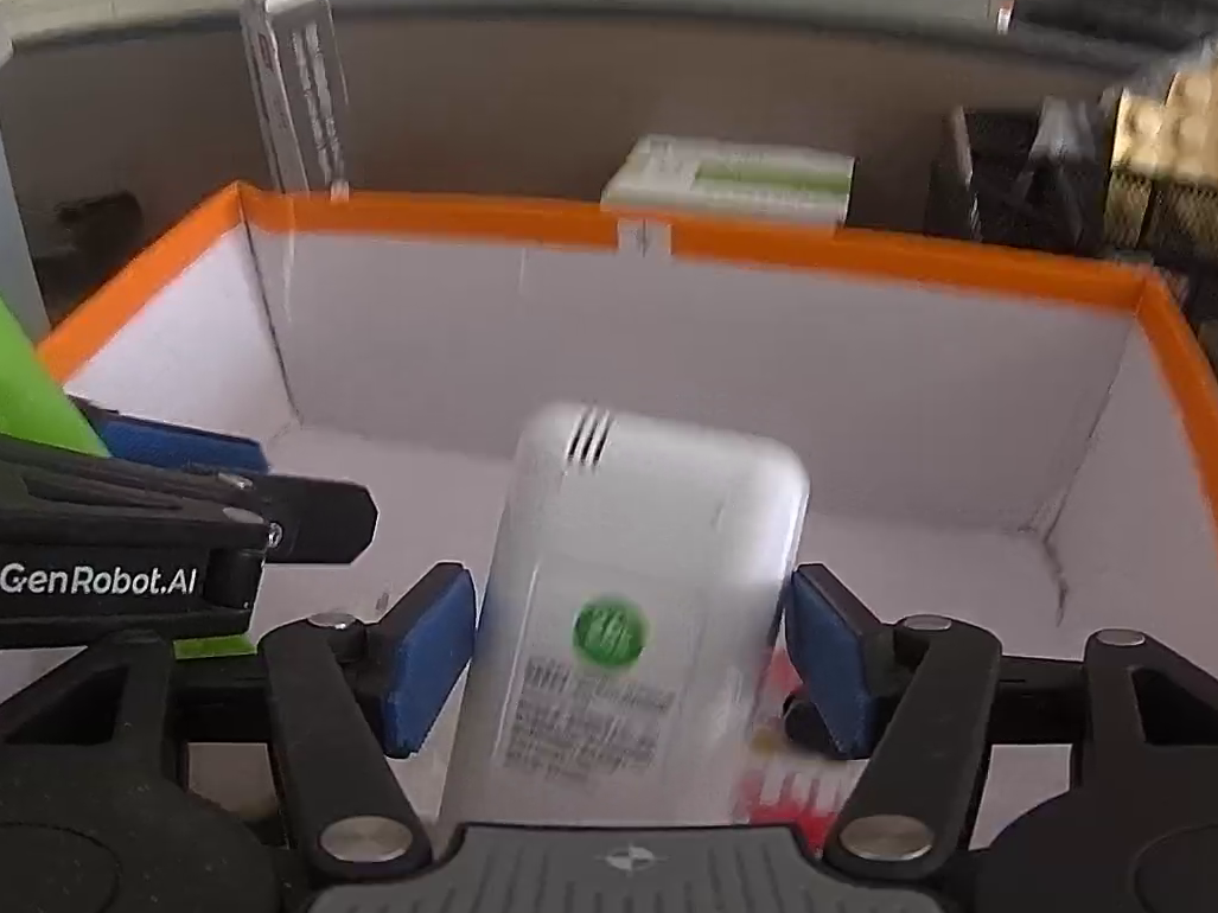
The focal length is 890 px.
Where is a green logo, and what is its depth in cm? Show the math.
Location: (607, 630)
Edge pixels: (576, 618), (644, 645)
Apparent size = sqrt((644 - 576)^2 + (645 - 618)^2) = 73 px
Physical size ≈ 1.1 cm
Depth = focal length * physical size / apparent size = 890 * 1.1 / 73 = 13.4 cm
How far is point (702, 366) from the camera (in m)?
0.264
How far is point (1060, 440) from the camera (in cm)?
24.6
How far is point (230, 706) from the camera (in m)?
0.081
